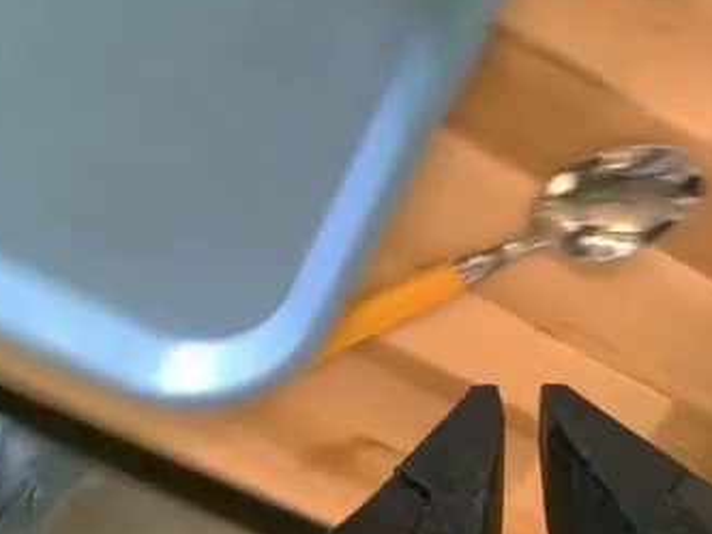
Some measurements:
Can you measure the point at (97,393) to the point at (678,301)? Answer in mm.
approximately 253 mm

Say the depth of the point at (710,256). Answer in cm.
approximately 26.6 cm

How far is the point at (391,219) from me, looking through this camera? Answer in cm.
approximately 27.6 cm

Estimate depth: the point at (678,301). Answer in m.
approximately 0.273 m

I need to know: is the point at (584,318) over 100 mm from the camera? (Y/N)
Y

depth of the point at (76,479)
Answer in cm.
approximately 33.3 cm

